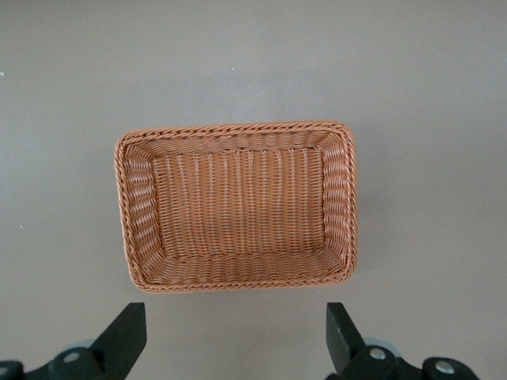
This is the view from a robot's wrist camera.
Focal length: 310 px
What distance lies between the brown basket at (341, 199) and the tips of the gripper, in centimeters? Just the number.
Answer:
33.0
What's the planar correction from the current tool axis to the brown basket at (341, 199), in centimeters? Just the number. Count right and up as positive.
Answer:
(13.7, 2.8)
